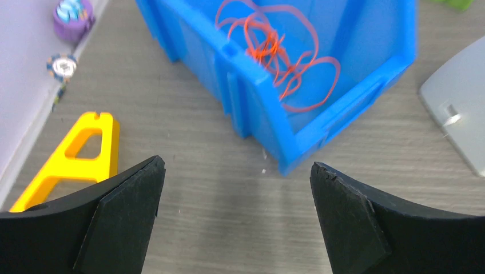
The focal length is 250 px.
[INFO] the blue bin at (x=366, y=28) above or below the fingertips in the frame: above
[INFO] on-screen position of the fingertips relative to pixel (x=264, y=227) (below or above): above
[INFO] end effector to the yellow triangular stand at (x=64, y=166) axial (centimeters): 4
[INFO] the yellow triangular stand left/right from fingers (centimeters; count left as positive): +16
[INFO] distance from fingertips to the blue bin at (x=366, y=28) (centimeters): 18
